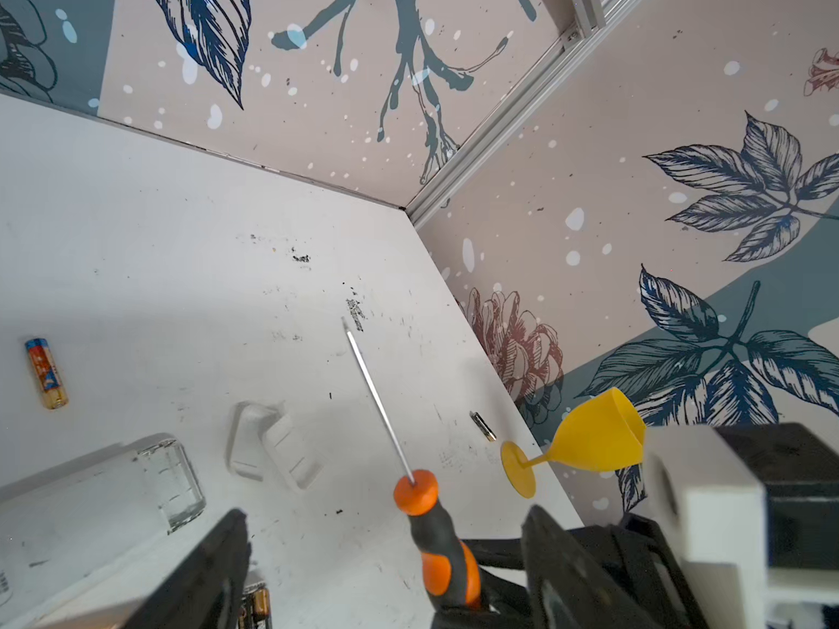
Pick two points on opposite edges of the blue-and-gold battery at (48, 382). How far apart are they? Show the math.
Physical size ≈ 4.3 cm
Edge pixels: (33, 339), (58, 407)
Size in pixels = √((58 - 33)² + (407 - 339)²) = 72 px
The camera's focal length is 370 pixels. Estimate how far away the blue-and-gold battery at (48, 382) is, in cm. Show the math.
Depth = focal length · physical size / size in pixels = 370 · 4.3 / 72 = 22.1 cm
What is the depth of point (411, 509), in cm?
15.1
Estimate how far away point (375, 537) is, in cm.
31.9
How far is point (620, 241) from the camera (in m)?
0.581
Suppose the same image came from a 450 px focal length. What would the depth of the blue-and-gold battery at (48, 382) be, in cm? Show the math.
Depth = focal length · physical size / size in pixels = 450 · 4.3 / 72 = 26.9 cm
